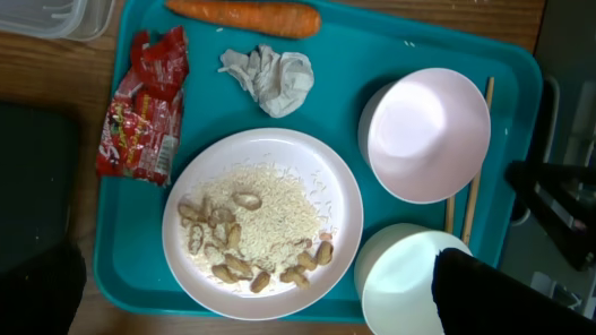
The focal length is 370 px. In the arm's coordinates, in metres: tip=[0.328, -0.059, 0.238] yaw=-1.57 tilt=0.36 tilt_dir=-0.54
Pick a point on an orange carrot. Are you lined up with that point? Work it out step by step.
Orange carrot: pixel (287, 19)
Going straight down, the gripper lands at: (207, 130)
Error right in the picture ≈ 0.065 m
Error up in the picture ≈ 0.095 m
Picture right, in the arm's axes = (cos(yaw), sin(yaw)) = (cos(-1.57), sin(-1.57)) = (0.001, -1.000)
Picture up, in the arm's axes = (-sin(yaw), cos(yaw)) = (1.000, 0.001)
Move = error right * picture right + error up * picture up = 0.065 * (0.001, -1.000) + 0.095 * (1.000, 0.001) = (0.095, -0.065) m
New position = tip + move = (0.328, -0.059) + (0.095, -0.065) = (0.423, -0.124) m
Distance to move = sqrt(0.095^2 + (-0.065)^2) = 0.115 m
Lined up (within 0.02 m)? 0.115 >= 0.02, so no
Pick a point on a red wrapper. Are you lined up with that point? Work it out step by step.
Red wrapper: pixel (141, 125)
Going straight down, the gripper lands at: (207, 130)
Error right in the picture ≈ -0.054 m
Error up in the picture ≈ 0.009 m
Picture right, in the arm's axes = (cos(yaw), sin(yaw)) = (cos(-1.57), sin(-1.57)) = (0.001, -1.000)
Picture up, in the arm's axes = (-sin(yaw), cos(yaw)) = (1.000, 0.001)
Move = error right * picture right + error up * picture up = -0.054 * (0.001, -1.000) + 0.009 * (1.000, 0.001) = (0.009, 0.054) m
New position = tip + move = (0.328, -0.059) + (0.009, 0.054) = (0.337, -0.005) m
Distance to move = sqrt(0.009^2 + 0.054^2) = 0.055 m
Lined up (within 0.02 m)? 0.055 >= 0.02, so no
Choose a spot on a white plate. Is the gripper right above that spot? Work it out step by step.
White plate: pixel (279, 147)
Going straight down, the gripper lands at: (207, 130)
Error right in the picture ≈ 0.064 m
Error up in the picture ≈ -0.015 m
Picture right, in the arm's axes = (cos(yaw), sin(yaw)) = (cos(-1.57), sin(-1.57)) = (0.001, -1.000)
Picture up, in the arm's axes = (-sin(yaw), cos(yaw)) = (1.000, 0.001)
Move = error right * picture right + error up * picture up = 0.064 * (0.001, -1.000) + (-0.015) * (1.000, 0.001) = (-0.015, -0.064) m
New position = tip + move = (0.328, -0.059) + (-0.015, -0.064) = (0.313, -0.123) m
Distance to move = sqrt((-0.015)^2 + (-0.064)^2) = 0.066 m
Lined up (within 0.02 m)? 0.066 >= 0.02, so no
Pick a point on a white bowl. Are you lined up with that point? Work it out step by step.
White bowl: pixel (423, 135)
Going straight down, the gripper lands at: (207, 130)
Error right in the picture ≈ 0.213 m
Error up in the picture ≈ -0.008 m
Picture right, in the arm's axes = (cos(yaw), sin(yaw)) = (cos(-1.57), sin(-1.57)) = (0.001, -1.000)
Picture up, in the arm's axes = (-sin(yaw), cos(yaw)) = (1.000, 0.001)
Move = error right * picture right + error up * picture up = 0.213 * (0.001, -1.000) + (-0.008) * (1.000, 0.001) = (-0.008, -0.213) m
New position = tip + move = (0.328, -0.059) + (-0.008, -0.213) = (0.320, -0.272) m
Distance to move = sqrt((-0.008)^2 + (-0.213)^2) = 0.213 m
Lined up (within 0.02 m)? 0.213 >= 0.02, so no
